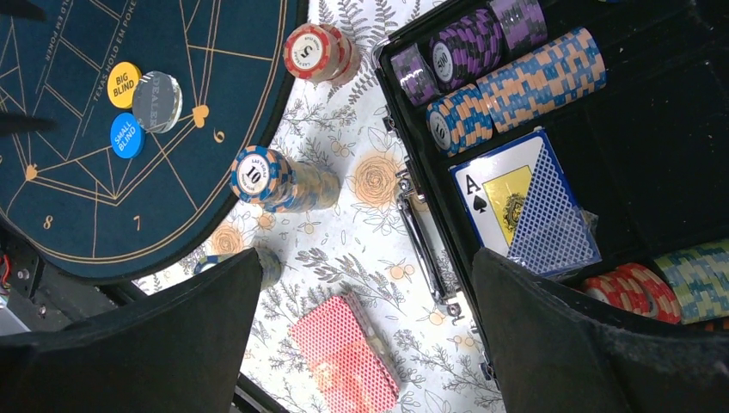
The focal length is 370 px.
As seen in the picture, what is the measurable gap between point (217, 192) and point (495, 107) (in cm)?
27.1

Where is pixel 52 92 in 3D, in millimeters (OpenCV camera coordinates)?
(-399, -149, 464)

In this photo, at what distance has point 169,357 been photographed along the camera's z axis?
82mm

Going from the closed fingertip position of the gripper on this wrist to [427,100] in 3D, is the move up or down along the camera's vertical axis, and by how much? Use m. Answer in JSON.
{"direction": "up", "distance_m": 0.096}

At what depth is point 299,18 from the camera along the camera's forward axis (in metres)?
0.330

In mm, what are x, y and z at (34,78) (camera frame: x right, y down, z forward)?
(-431, -171, 476)

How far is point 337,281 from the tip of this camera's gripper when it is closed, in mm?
186

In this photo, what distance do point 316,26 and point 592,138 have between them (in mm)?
208

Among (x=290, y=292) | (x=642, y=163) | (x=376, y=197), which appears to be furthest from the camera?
(x=290, y=292)

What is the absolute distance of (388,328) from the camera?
0.311m

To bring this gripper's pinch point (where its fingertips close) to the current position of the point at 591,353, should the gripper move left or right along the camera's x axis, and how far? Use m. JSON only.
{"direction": "right", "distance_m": 0.043}

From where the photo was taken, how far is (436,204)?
0.253 m

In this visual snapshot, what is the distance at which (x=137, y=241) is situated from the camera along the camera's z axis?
0.414m

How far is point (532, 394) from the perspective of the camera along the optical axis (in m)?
0.095

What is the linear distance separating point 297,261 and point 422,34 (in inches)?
8.49

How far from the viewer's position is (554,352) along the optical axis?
8.4 centimetres

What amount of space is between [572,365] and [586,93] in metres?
0.202

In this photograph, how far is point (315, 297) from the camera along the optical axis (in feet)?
1.104

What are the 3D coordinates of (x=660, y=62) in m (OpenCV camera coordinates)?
(0.180, -0.091, 0.227)

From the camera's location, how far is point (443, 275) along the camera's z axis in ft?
0.958

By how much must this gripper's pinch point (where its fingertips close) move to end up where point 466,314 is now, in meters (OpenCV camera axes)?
(0.066, 0.051, 0.099)

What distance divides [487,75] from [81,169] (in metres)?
0.476

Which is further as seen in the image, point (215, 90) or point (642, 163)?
point (215, 90)

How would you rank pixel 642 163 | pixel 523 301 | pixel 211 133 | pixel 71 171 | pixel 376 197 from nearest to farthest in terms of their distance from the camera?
pixel 523 301 < pixel 642 163 < pixel 376 197 < pixel 211 133 < pixel 71 171

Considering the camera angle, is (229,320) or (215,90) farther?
(215,90)

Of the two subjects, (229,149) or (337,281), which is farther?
(229,149)

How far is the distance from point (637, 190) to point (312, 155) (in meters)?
0.244
